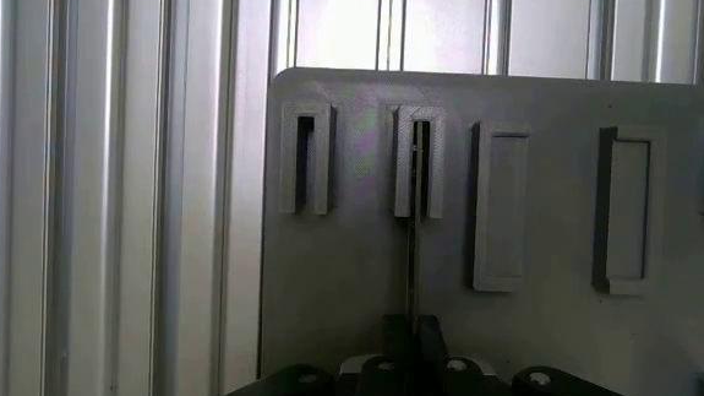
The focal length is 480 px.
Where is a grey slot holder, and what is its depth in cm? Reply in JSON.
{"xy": [632, 161], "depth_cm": 16.8}
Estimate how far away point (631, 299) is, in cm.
17.6
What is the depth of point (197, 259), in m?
0.18
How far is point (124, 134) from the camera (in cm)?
17.8
